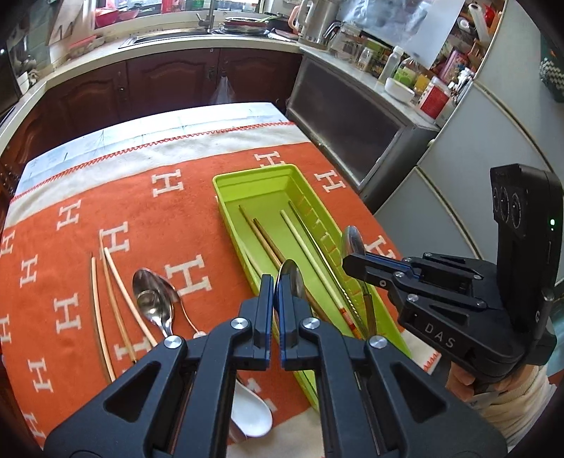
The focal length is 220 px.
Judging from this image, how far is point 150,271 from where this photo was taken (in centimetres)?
19.4

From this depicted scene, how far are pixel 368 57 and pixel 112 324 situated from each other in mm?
1119

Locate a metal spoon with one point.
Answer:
[294, 276]

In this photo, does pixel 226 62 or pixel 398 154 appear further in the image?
pixel 226 62

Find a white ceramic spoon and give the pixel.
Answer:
(251,416)

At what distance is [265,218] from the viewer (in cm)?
29.0

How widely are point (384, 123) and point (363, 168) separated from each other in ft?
0.61

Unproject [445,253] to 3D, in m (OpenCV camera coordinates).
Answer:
(0.508, 0.097, 0.500)

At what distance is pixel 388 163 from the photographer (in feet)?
2.04

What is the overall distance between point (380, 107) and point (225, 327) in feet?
2.39

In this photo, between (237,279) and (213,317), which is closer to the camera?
(213,317)

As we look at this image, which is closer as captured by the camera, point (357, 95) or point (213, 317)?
point (213, 317)

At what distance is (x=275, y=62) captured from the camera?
784mm

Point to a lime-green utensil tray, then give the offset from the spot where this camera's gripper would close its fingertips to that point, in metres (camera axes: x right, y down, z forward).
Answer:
(254, 176), offset (-0.028, -0.094, 0.151)

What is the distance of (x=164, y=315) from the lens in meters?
0.18

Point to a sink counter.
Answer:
(176, 43)

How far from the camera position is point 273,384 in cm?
17.6

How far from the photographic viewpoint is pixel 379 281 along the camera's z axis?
0.447 ft

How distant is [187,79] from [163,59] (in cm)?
14.1

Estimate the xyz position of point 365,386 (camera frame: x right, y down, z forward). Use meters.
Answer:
(0.031, 0.058, 0.055)

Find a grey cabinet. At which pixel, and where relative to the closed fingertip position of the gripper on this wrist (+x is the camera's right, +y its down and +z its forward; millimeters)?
(345, 116), offset (257, -426, 580)

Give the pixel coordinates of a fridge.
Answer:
[476,148]

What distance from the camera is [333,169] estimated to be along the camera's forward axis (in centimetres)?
40.0
